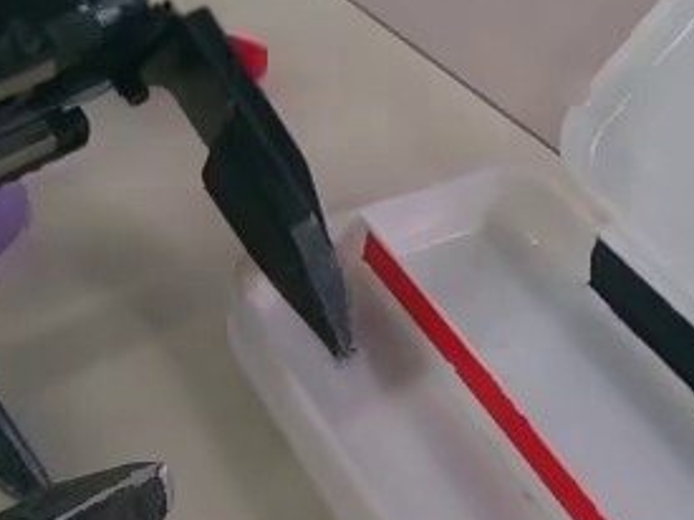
(1) The surface at x=417, y=127 from the surface at x=271, y=241, distance?
Solution: Around 10.7 cm.
(2) Please report the distance between the lens and the surface at x=334, y=49.
Solution: Around 32.9 cm.
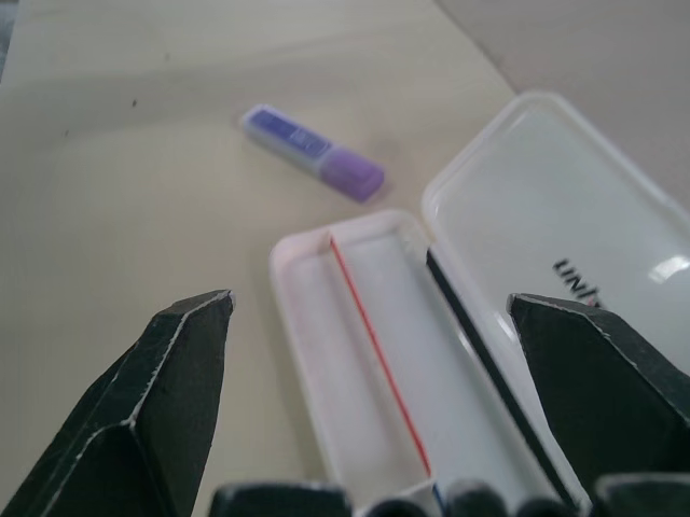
(3) The surface at x=580, y=161 from the surface at x=289, y=299, distance?
Solution: Around 15.3 cm.
(4) Please report the distance between the lens and the surface at x=497, y=414.
Solution: Around 19.6 cm.
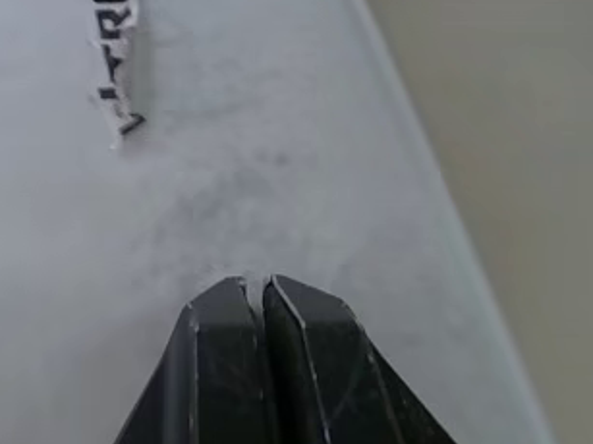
(5) The surface at x=456, y=280 from the surface at x=190, y=365, distance?
Solution: Around 5.4 cm.
(6) Please report the distance between the lens and the surface at x=456, y=280.
Solution: Around 11.4 cm.
